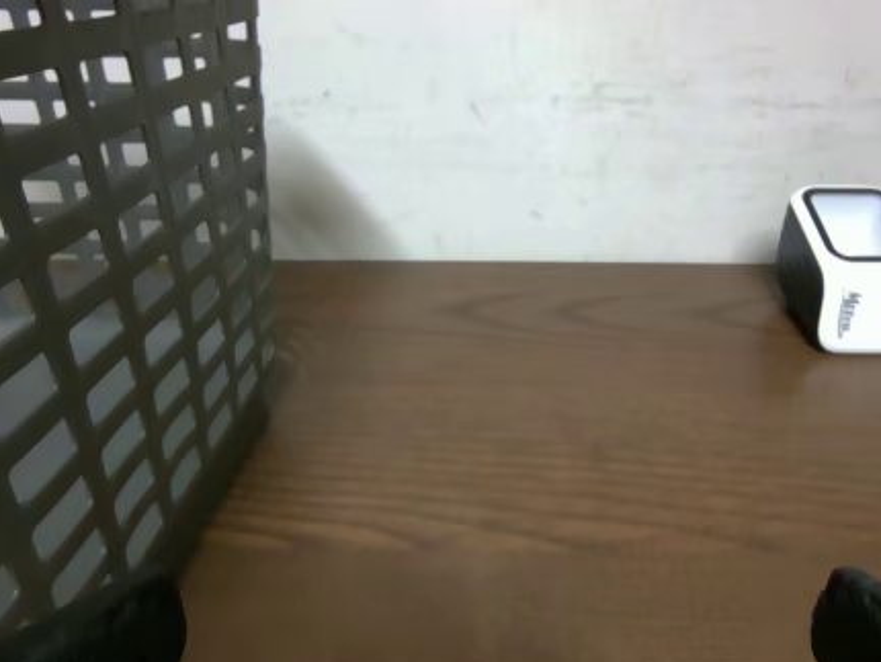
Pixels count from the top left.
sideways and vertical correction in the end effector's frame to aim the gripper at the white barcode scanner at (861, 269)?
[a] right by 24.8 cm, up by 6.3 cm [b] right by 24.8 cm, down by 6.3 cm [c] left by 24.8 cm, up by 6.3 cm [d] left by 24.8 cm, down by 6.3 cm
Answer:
[b] right by 24.8 cm, down by 6.3 cm
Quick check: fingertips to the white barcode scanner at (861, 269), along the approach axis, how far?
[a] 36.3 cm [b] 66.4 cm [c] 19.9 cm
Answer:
[a] 36.3 cm
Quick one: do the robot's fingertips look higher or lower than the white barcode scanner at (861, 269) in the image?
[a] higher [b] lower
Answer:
[b] lower
